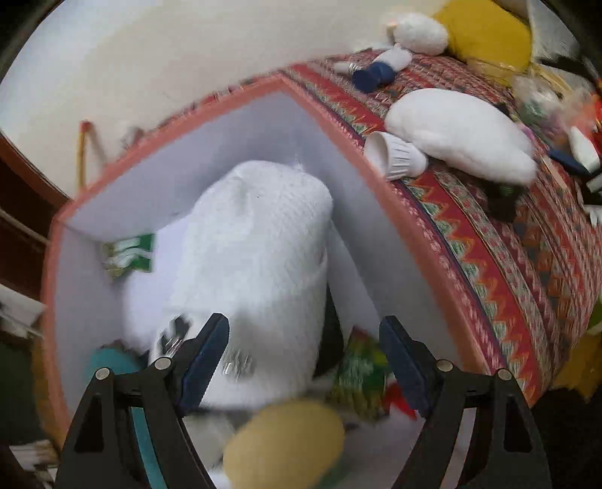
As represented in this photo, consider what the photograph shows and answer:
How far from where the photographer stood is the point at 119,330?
20.4 centimetres

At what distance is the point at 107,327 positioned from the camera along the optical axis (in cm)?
18.9

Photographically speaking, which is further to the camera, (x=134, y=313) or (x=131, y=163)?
(x=134, y=313)

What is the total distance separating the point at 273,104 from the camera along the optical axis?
173 mm

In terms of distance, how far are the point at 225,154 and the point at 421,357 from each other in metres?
0.227

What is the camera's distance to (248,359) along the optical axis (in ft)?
0.435

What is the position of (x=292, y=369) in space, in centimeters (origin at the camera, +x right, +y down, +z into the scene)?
(-0.5, 7.5, 13.9)

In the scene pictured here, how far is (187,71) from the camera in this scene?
35.3cm

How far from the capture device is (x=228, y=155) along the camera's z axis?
0.689ft

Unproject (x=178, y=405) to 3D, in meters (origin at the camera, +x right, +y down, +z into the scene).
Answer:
(-0.039, 0.048, 0.055)

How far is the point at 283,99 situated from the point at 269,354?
200mm

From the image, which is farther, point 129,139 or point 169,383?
point 129,139

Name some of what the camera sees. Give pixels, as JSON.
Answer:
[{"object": "box", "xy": [376, 177]}, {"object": "white hat", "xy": [256, 241]}]

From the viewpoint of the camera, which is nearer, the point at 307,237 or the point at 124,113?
the point at 307,237

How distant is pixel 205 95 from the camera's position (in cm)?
43.0

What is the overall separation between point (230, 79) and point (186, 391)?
59.8cm

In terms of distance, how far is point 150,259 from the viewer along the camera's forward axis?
242 millimetres

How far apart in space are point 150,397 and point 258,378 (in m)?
0.090
